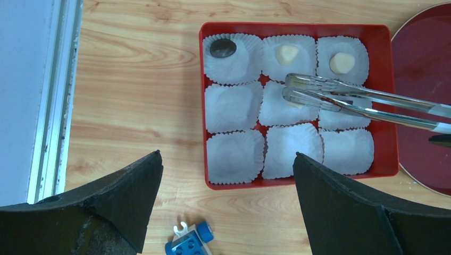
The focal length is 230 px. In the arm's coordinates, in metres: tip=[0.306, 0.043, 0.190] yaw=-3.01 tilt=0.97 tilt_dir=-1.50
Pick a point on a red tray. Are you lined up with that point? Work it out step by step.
Red tray: pixel (298, 29)
Going straight down, the gripper lands at: (216, 151)
Gap right in the picture: about 0.106 m
Gap up in the picture: about 0.166 m
Picture right, in the arm's axes = (cos(yaw), sin(yaw)) = (cos(-3.01), sin(-3.01)) = (-0.991, -0.131)
Picture up, in the arm's axes = (-sin(yaw), cos(yaw)) = (0.131, -0.991)
Move = gap right * picture right + gap up * picture up = 0.106 * (-0.991, -0.131) + 0.166 * (0.131, -0.991) = (-0.083, -0.178) m
New position = tip + move = (0.306, 0.043) + (-0.083, -0.178) = (0.223, -0.135) m
Distance to move = sqrt((-0.083)^2 + (-0.178)^2) = 0.196 m
Lined up (within 0.02 m)? 0.196 >= 0.02, so no
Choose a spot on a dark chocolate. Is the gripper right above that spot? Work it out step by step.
Dark chocolate: pixel (223, 48)
Going straight down, the gripper lands at: (216, 151)
Gap right in the picture: about 0.006 m
Gap up in the picture: about 0.140 m
Picture right, in the arm's axes = (cos(yaw), sin(yaw)) = (cos(-3.01), sin(-3.01)) = (-0.991, -0.131)
Picture up, in the arm's axes = (-sin(yaw), cos(yaw)) = (0.131, -0.991)
Move = gap right * picture right + gap up * picture up = 0.006 * (-0.991, -0.131) + 0.140 * (0.131, -0.991) = (0.012, -0.140) m
New position = tip + move = (0.306, 0.043) + (0.012, -0.140) = (0.318, -0.097) m
Distance to move = sqrt(0.012^2 + (-0.140)^2) = 0.141 m
Lined up (within 0.02 m)? 0.141 >= 0.02, so no
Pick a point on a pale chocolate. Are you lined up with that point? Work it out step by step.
Pale chocolate: pixel (287, 52)
Going straight down, the gripper lands at: (216, 151)
Gap right in the picture: about 0.097 m
Gap up in the picture: about 0.140 m
Picture right, in the arm's axes = (cos(yaw), sin(yaw)) = (cos(-3.01), sin(-3.01)) = (-0.991, -0.131)
Picture up, in the arm's axes = (-sin(yaw), cos(yaw)) = (0.131, -0.991)
Move = gap right * picture right + gap up * picture up = 0.097 * (-0.991, -0.131) + 0.140 * (0.131, -0.991) = (-0.078, -0.151) m
New position = tip + move = (0.306, 0.043) + (-0.078, -0.151) = (0.228, -0.108) m
Distance to move = sqrt((-0.078)^2 + (-0.151)^2) = 0.170 m
Lined up (within 0.02 m)? 0.170 >= 0.02, so no
